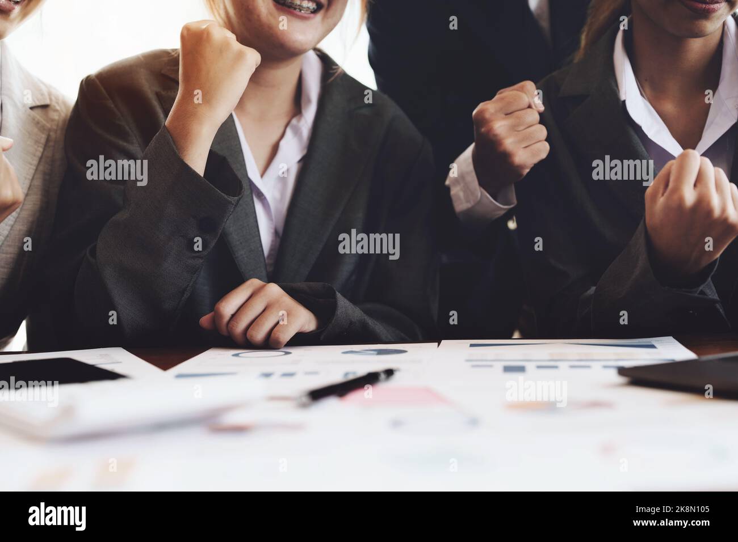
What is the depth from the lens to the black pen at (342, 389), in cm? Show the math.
Edge pixels: (300, 401), (395, 372)
Actual size across the line of sight ≈ 8.0 cm
Size in the image = √((395 − 300)² + (401 − 372)²) = 99 px
Focal length ≈ 670 px
Depth = focal length × actual size ÷ size in the image = 670 × 8.0 ÷ 99 = 54.1 cm
